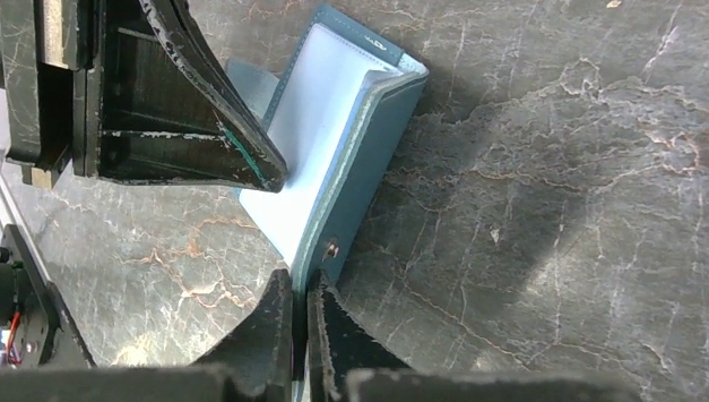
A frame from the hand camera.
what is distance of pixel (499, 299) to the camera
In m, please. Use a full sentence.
Pixel (499, 299) lies at roughly 0.160 meters from the camera.

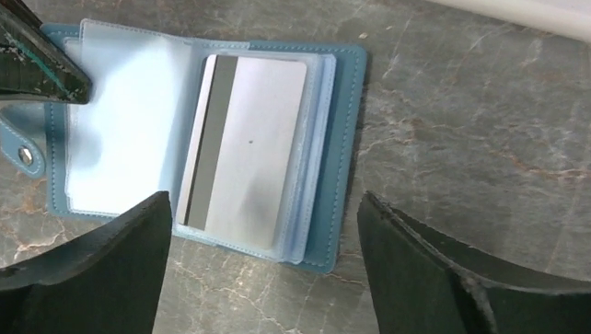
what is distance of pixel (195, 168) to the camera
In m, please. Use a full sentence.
Pixel (195, 168) lies at roughly 0.192 meters from the camera.

